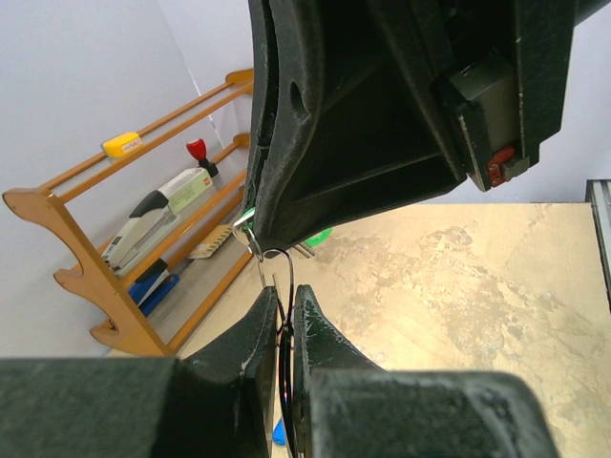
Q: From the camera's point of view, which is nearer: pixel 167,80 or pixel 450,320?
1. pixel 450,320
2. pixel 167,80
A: 1
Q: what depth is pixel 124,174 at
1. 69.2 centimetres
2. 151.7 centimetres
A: 1
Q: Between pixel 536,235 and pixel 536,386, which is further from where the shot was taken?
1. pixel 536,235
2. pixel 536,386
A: 1
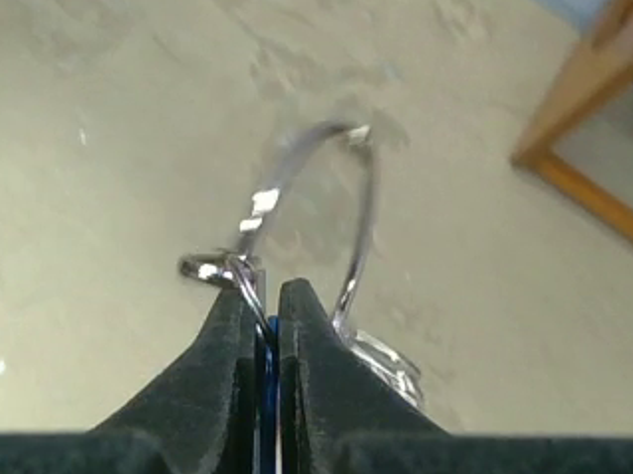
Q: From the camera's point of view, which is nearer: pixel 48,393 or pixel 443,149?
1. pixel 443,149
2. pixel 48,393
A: 2
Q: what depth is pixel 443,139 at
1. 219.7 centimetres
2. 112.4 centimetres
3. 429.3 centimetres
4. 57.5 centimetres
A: 4
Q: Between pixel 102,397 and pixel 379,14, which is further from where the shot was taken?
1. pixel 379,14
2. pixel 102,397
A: 1
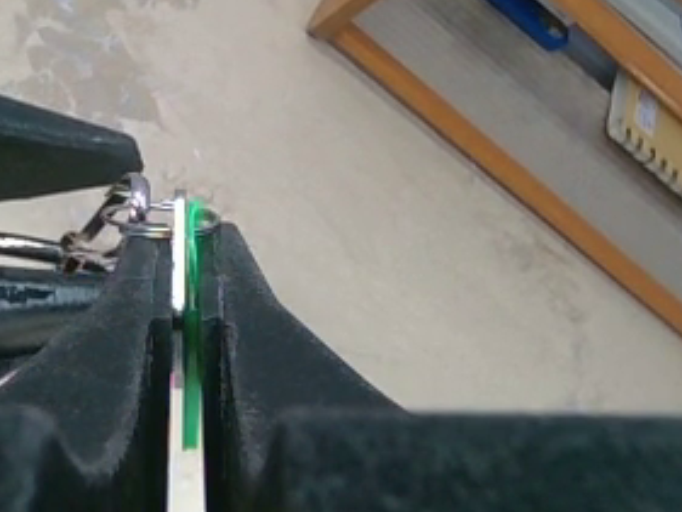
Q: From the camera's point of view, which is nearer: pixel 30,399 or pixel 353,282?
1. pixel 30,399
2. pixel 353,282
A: 1
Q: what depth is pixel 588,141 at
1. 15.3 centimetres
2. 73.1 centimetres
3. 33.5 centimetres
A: 2
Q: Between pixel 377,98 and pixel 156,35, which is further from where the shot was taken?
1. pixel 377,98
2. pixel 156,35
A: 1
